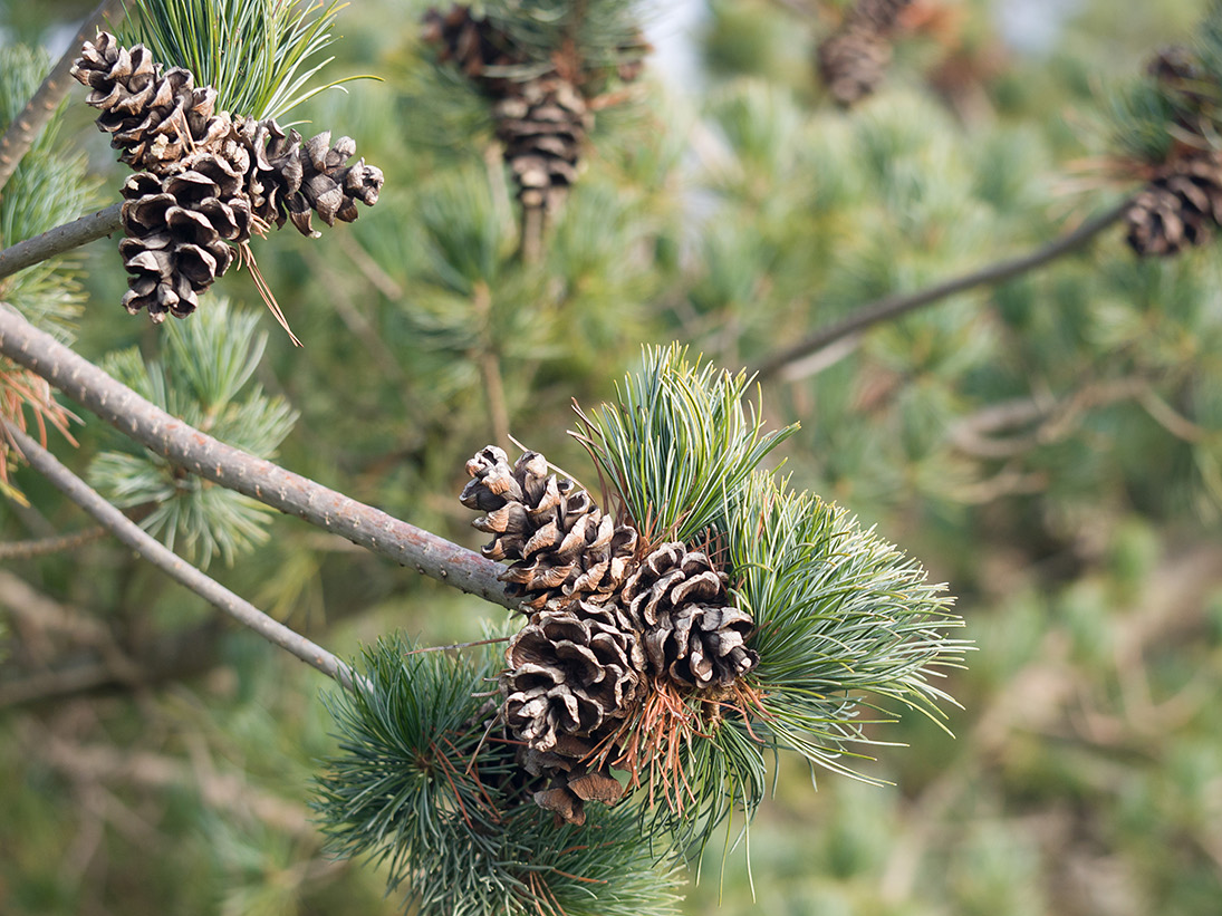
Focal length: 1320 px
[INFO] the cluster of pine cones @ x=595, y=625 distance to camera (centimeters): 40
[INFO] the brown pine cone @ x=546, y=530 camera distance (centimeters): 39
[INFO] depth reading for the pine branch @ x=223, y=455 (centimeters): 44
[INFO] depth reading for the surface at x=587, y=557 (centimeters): 41
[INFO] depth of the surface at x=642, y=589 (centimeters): 41
